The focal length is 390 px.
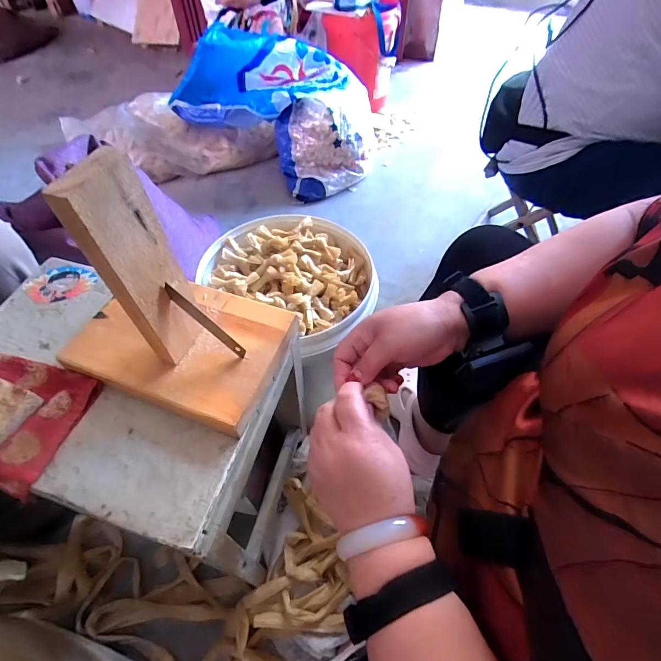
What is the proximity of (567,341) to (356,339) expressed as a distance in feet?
0.561

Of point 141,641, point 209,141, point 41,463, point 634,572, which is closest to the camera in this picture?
point 634,572

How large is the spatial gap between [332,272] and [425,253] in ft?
2.055

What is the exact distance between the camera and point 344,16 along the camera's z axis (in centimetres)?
152.8

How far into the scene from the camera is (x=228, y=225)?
1205 mm

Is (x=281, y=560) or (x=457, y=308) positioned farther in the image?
(x=281, y=560)

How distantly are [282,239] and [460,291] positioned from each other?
1.299 feet

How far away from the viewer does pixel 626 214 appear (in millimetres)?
351

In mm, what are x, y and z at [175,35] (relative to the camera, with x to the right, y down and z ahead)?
(-821, -1561, 2050)

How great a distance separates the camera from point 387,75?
5.712 ft

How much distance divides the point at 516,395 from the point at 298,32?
2035 mm

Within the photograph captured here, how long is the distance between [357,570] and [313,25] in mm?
2057

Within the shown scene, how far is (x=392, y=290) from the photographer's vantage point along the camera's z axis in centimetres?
106.3

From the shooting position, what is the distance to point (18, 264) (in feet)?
2.014

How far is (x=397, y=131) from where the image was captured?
163.9 cm

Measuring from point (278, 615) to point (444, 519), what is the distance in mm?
394

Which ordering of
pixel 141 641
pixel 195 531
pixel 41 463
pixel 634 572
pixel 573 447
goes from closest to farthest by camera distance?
pixel 634 572 < pixel 573 447 < pixel 195 531 < pixel 41 463 < pixel 141 641

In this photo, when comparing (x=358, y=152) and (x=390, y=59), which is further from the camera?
(x=390, y=59)

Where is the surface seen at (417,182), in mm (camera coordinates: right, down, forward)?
(322, -548, 1435)

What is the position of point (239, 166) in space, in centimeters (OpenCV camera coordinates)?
(-33.6, -60.5, 143.2)

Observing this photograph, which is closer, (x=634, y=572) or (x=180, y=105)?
(x=634, y=572)

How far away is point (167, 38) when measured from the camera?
6.861 ft

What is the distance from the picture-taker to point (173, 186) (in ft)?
4.510
